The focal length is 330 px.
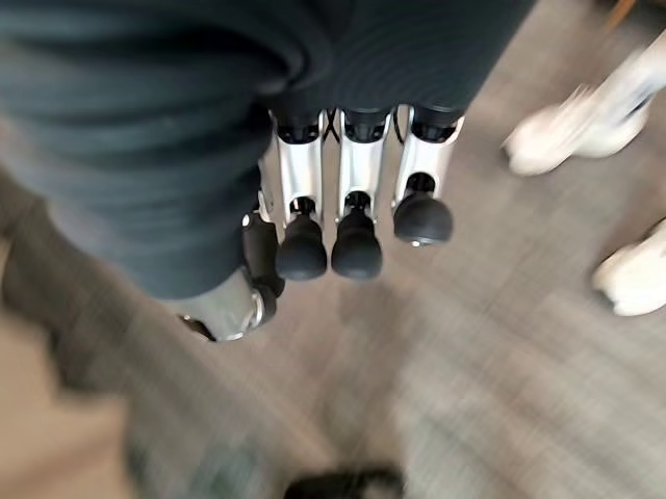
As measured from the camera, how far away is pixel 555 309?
1.798ft

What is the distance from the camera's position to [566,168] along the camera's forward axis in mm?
574

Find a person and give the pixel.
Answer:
[568,129]

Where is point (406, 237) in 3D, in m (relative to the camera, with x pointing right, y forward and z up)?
(0.034, 0.126, 0.011)

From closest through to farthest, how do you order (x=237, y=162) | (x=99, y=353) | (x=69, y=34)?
1. (x=69, y=34)
2. (x=237, y=162)
3. (x=99, y=353)

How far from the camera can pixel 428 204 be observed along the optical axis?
0.402 feet

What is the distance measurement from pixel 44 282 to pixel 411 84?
1.13 metres

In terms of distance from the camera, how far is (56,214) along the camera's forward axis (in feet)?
0.21

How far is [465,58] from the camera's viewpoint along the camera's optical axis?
6.9 centimetres

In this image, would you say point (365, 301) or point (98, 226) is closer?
point (98, 226)

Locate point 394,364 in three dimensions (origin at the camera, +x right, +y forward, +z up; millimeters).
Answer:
(143, 607, -183)

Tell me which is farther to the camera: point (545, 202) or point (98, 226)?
point (545, 202)

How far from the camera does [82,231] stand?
0.217 ft

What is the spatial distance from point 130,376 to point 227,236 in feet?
3.08

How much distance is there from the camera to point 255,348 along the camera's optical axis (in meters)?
0.69

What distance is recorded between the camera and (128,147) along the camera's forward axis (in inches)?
2.04

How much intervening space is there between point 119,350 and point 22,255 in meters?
0.40
